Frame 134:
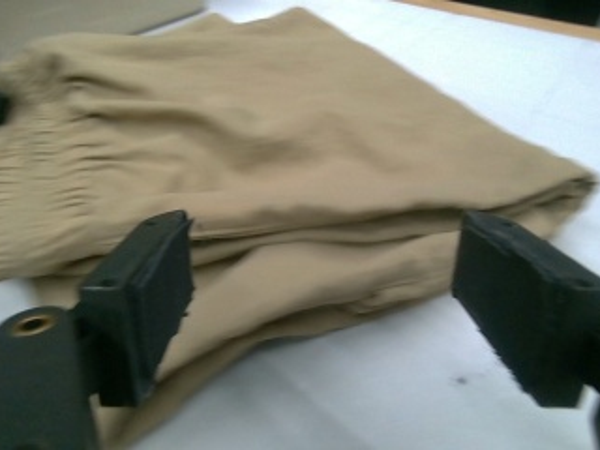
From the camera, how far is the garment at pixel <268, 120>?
approximately 23 cm

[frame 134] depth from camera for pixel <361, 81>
approximately 28 cm

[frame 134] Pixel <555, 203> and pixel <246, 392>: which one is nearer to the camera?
pixel <246, 392>

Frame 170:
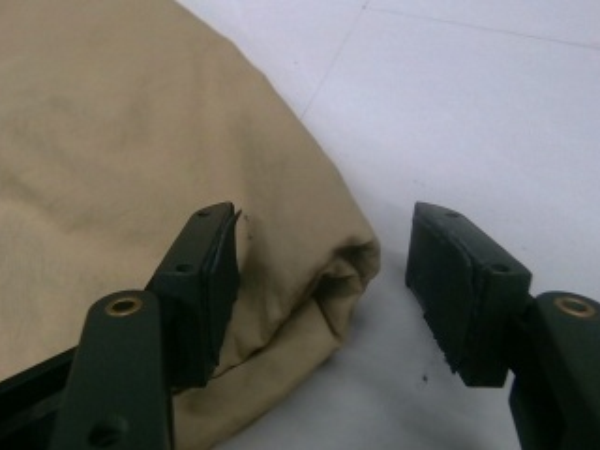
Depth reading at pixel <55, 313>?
approximately 10 cm

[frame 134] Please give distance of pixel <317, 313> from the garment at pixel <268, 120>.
approximately 12 cm

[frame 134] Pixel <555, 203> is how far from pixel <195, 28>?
approximately 30 cm

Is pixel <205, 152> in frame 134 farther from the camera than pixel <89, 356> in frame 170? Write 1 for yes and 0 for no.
1

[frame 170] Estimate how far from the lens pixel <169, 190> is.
approximately 11 cm

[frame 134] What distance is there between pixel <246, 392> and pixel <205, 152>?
approximately 12 cm

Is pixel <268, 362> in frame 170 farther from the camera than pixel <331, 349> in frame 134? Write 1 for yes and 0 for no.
0

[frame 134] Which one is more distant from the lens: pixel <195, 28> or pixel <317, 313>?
pixel <195, 28>

